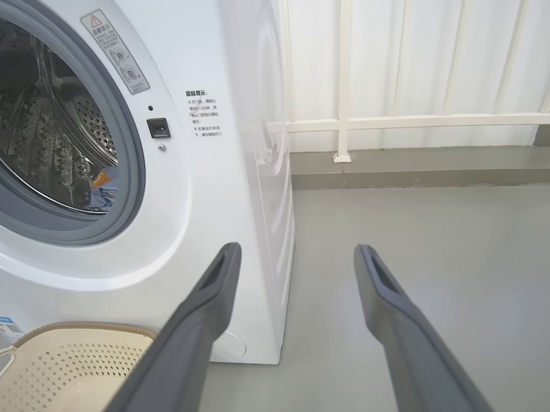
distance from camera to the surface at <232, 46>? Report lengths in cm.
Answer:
26.3 cm
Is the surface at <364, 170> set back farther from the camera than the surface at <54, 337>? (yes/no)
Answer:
Yes
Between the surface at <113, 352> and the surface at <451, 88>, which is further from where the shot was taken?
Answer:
The surface at <451, 88>
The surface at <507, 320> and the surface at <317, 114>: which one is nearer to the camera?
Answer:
The surface at <507, 320>
